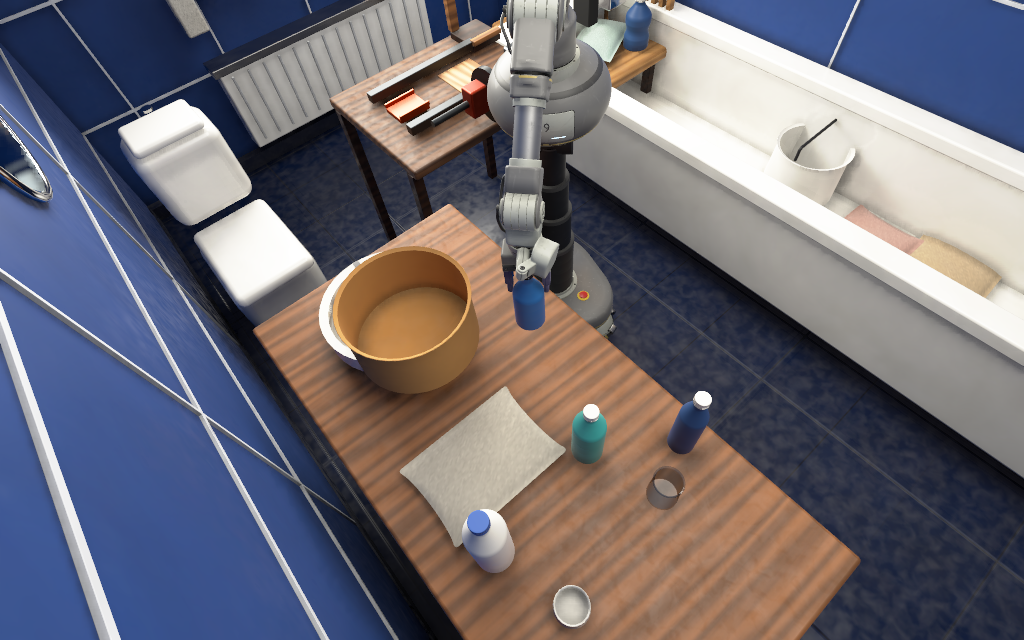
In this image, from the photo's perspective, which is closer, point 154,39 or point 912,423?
point 912,423

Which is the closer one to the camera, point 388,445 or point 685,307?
point 388,445

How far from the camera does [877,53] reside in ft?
6.63

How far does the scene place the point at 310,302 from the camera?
1534mm

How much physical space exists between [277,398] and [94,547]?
185.8cm

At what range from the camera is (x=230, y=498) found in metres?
0.93

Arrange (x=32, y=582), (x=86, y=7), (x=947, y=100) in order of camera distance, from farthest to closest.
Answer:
(x=86, y=7)
(x=947, y=100)
(x=32, y=582)

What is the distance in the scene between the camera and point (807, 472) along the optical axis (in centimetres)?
195.9

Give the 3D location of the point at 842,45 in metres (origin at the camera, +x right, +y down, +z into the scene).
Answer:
(1.292, -1.073, 2.099)

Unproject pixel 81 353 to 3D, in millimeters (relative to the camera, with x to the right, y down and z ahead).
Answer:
(-621, 48, 775)

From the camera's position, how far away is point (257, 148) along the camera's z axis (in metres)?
3.10

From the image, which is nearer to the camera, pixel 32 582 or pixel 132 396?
pixel 32 582

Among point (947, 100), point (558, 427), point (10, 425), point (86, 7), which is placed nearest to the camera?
point (10, 425)

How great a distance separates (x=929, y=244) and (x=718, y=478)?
1.66 metres

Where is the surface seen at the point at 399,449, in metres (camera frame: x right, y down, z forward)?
(-0.267, 0.307, 1.274)

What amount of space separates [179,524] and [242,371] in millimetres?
1432

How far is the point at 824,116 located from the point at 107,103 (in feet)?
10.49

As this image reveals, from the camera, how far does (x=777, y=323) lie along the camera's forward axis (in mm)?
2304

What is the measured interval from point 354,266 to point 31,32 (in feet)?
6.61

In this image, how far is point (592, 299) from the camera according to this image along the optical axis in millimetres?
2131

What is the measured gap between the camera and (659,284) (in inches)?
96.91

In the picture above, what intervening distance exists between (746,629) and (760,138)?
7.150ft

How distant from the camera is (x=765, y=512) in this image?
1136 mm
